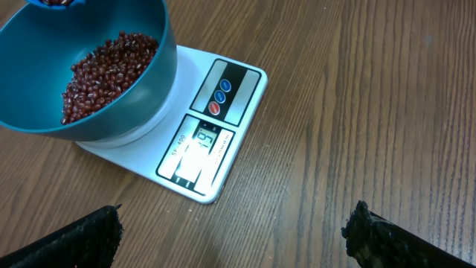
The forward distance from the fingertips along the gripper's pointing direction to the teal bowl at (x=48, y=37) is 0.195 m.
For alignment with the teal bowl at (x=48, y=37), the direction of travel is left.
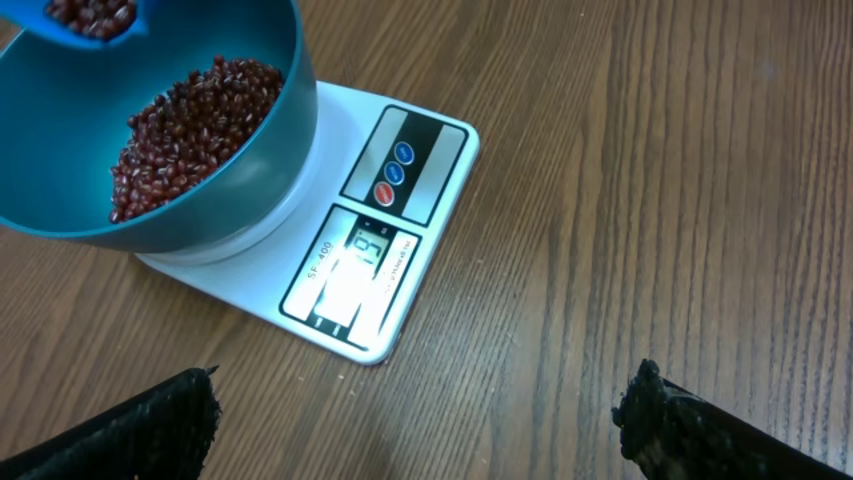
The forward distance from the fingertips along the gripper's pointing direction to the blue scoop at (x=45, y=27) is 0.163 m.
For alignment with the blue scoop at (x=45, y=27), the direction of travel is left.
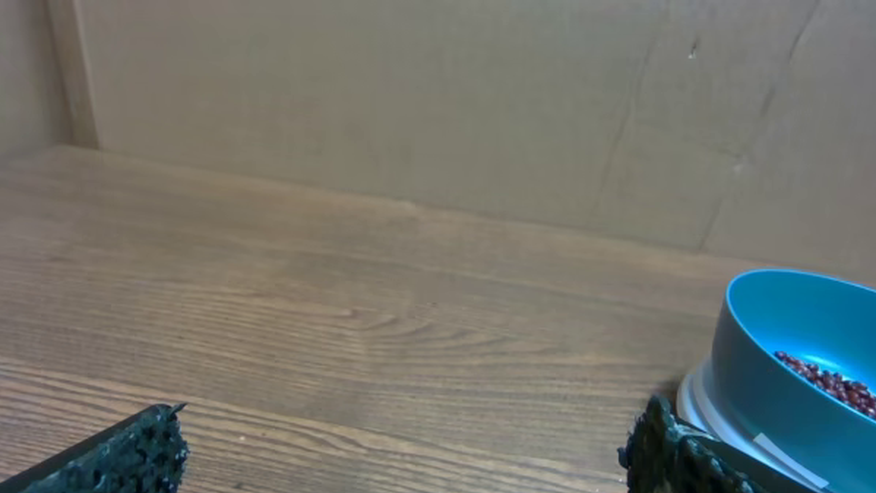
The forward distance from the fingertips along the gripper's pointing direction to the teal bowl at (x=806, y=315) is 0.220 m.
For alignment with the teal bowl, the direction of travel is right.
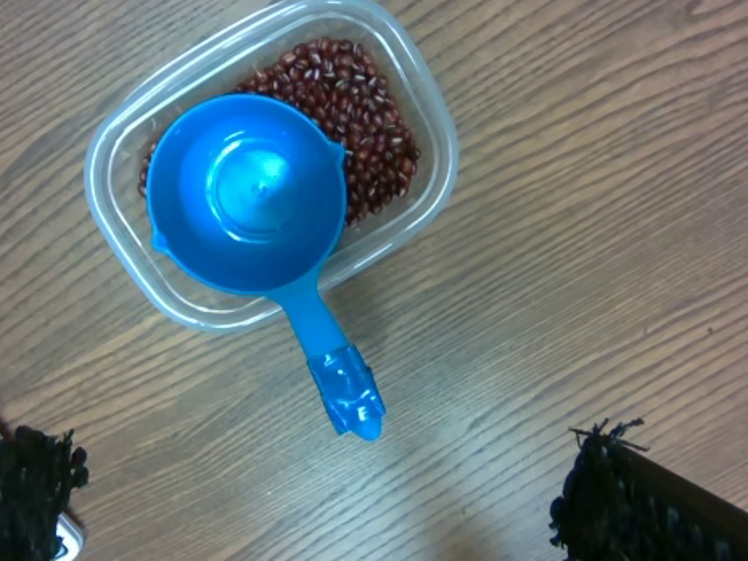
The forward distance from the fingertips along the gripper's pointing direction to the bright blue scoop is 0.190 m.
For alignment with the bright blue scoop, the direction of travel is left.
